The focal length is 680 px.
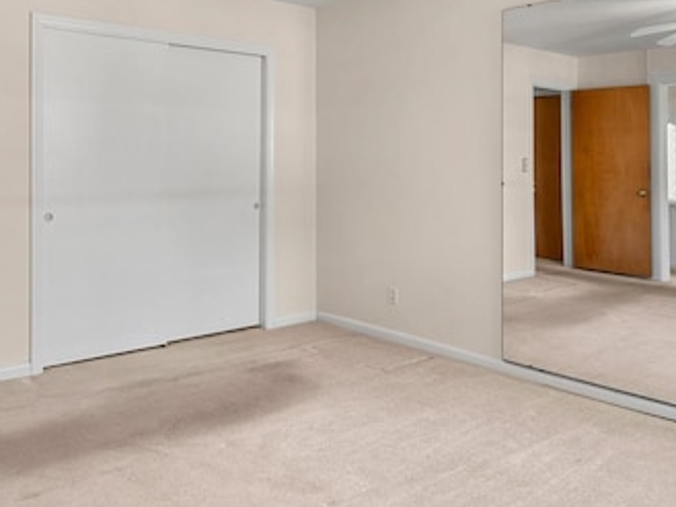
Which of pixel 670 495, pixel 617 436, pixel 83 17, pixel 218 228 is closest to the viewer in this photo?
pixel 670 495

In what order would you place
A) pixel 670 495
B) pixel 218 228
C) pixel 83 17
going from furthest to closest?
pixel 218 228 > pixel 83 17 > pixel 670 495

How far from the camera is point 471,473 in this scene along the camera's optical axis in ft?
8.92

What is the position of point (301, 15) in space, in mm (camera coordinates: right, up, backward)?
(-274, 1744, -4857)

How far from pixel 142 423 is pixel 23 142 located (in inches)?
67.0

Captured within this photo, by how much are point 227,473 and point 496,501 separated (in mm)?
987

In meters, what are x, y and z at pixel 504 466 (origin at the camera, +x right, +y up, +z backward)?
(0.64, -0.82, -2.78)

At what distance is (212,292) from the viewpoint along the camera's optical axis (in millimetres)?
4640

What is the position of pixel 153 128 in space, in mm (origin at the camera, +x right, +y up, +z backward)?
(-1168, 793, -4199)

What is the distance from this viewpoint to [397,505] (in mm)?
2455

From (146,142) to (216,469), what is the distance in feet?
7.36

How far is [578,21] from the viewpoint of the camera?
11.7 ft

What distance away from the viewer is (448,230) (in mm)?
4221

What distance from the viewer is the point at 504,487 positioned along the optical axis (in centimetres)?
261

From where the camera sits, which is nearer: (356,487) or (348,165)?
(356,487)

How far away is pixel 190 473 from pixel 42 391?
4.33ft

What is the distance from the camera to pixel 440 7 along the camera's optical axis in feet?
13.4

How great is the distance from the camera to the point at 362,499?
98.1 inches

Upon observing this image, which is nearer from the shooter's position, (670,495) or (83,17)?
(670,495)

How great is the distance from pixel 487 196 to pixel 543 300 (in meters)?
0.66

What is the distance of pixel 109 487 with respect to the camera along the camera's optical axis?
2.53m

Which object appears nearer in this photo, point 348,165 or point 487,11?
point 487,11

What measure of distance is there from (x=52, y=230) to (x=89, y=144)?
549mm
